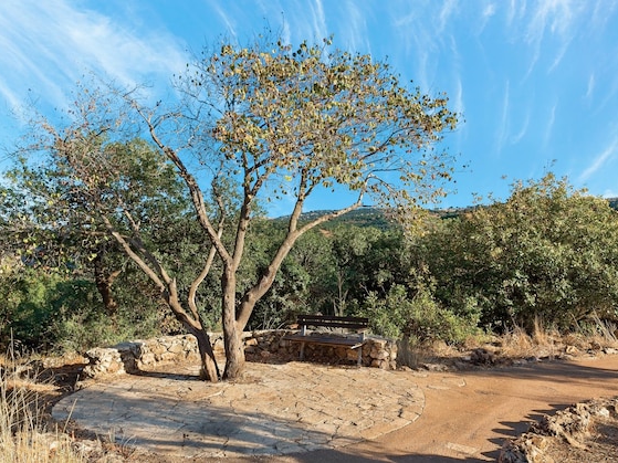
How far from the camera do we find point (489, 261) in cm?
1263

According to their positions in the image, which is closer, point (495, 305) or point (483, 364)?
point (483, 364)

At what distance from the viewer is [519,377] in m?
7.78

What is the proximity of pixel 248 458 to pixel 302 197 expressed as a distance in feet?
14.4

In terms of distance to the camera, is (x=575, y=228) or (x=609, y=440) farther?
(x=575, y=228)

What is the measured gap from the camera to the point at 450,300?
12532 mm

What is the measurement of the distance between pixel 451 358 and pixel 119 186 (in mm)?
7145

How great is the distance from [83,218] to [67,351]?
139 inches

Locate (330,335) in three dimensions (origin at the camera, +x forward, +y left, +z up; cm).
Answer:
(967, -43, -214)

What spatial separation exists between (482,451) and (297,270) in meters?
11.0

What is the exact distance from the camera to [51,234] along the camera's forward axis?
7.37 meters

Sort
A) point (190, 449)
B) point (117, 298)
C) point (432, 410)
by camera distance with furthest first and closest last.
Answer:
point (117, 298) → point (432, 410) → point (190, 449)

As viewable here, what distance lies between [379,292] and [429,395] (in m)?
9.91

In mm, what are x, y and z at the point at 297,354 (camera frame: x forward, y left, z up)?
(10021, 239, -2616)

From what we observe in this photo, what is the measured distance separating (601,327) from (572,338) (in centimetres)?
77

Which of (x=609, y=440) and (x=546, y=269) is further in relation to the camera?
(x=546, y=269)

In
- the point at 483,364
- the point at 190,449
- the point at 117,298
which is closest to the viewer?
the point at 190,449

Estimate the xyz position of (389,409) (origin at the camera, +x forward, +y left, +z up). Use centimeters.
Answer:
(603, -103, -227)

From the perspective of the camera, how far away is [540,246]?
11.9m

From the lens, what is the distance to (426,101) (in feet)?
26.7

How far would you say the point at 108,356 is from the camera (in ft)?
25.9

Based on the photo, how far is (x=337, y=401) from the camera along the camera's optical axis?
20.9 feet

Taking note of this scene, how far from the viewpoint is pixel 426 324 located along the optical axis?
1041cm
